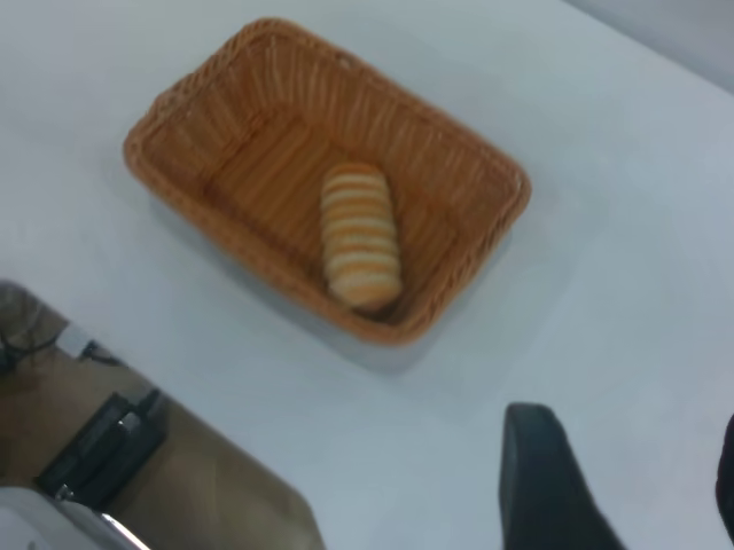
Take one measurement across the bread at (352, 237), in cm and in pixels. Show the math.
True span ≈ 6.4 cm
Opposite edges: (321, 240), (397, 235)
Span in pixels = sqrt((397 - 321)^2 + (240 - 235)^2) = 76 px
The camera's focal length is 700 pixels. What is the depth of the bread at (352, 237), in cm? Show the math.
Distance = focal length * true span / span in pixels = 700 * 6.4 / 76 = 58.9 cm
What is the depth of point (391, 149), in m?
0.631
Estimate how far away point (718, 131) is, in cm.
68.7
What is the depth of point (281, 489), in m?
0.553
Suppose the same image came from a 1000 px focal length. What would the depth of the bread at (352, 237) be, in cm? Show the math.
Distance = focal length * true span / span in pixels = 1000 * 6.4 / 76 = 84.2 cm
